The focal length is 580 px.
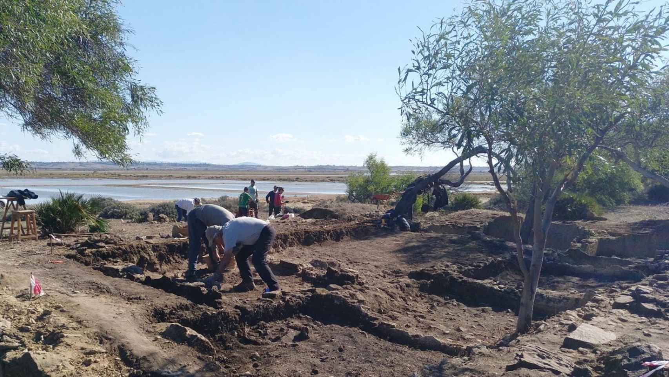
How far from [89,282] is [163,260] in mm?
3362

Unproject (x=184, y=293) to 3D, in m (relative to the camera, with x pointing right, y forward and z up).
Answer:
(-2.16, 8.27, -1.51)

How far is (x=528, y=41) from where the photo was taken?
6.20 meters

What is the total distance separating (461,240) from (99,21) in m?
10.7

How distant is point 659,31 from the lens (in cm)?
587

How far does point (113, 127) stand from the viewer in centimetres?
848

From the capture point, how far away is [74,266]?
9672 millimetres

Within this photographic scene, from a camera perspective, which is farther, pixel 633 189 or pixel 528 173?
pixel 633 189

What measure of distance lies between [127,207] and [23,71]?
16.8m

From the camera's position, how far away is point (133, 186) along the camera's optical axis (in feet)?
181

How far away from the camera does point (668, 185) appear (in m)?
7.18

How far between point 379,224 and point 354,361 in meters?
11.4

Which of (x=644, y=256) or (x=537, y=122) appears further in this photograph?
(x=644, y=256)

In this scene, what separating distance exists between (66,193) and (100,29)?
23.3 ft

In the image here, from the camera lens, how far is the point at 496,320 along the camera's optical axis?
9359mm

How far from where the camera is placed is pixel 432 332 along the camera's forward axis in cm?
810

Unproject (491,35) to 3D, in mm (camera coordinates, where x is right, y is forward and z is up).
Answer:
(1722, 6293, 1675)

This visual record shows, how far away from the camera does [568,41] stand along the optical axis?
6059 millimetres

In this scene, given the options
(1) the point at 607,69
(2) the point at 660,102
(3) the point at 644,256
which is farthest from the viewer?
(3) the point at 644,256

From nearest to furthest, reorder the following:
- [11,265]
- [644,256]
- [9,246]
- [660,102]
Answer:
1. [660,102]
2. [11,265]
3. [9,246]
4. [644,256]

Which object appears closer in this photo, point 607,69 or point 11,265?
point 607,69

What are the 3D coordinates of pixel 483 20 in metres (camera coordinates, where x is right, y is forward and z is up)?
(1.65, 6.38, 1.86)

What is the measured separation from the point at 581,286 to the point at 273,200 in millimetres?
11823
